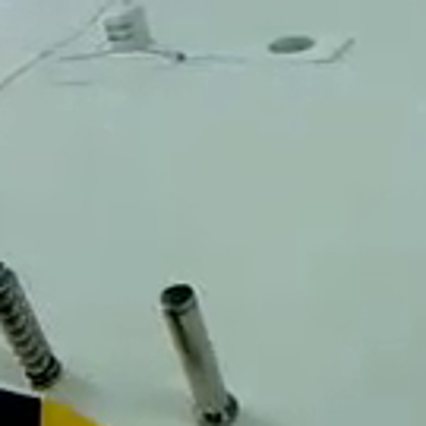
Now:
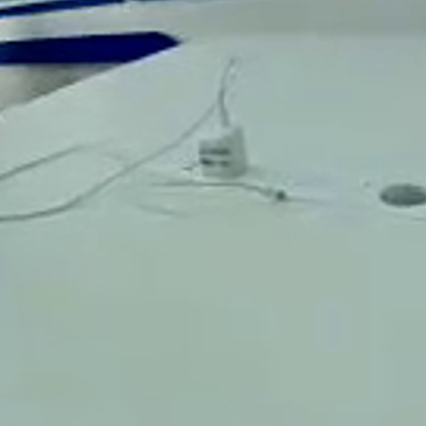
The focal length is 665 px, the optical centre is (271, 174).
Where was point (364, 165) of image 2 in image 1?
[259, 29]
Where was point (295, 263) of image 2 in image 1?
[195, 106]
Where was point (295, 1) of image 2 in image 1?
out of view
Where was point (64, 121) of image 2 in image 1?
out of view
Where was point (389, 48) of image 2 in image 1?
out of view
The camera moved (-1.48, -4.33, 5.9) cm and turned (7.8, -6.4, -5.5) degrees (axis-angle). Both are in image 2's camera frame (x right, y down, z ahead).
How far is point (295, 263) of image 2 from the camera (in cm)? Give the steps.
Same point in image 1: (195, 106)
Lens distortion: small
With the camera's turn undone = (195, 106) rotated by (-7.8, 6.4, 5.5) degrees = (272, 194)
Disparity in y = 194 - 263 = -69 px
Pixels from centre = 194 - 174 = 20 px
Depth = (focal length * move down - pixels from centre * move ahead) / disparity = (665 * (-4.33) - 20 * 5.9) / (-69) = (-2879.45 - 118) / (-69) = -2997.45 / (-69) = 43.4 cm
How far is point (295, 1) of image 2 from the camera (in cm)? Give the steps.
Same point in image 1: out of view, so can't triangulate
Depth: about 255.3 cm
